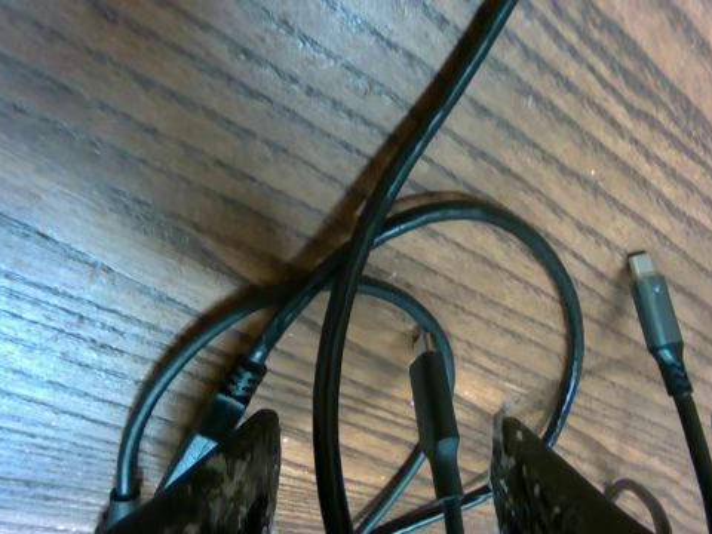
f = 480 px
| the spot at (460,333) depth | 138 mm |
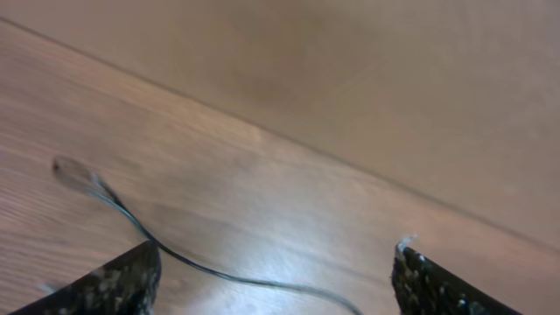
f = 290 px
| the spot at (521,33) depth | 226 mm |
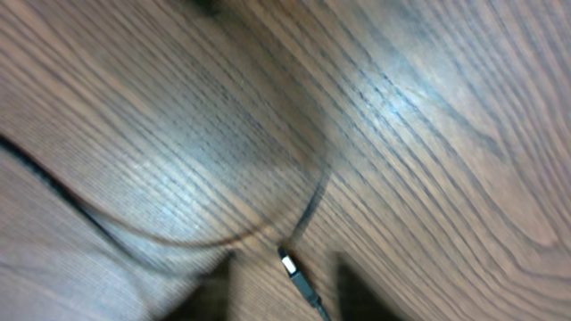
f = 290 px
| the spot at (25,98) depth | 145 mm |
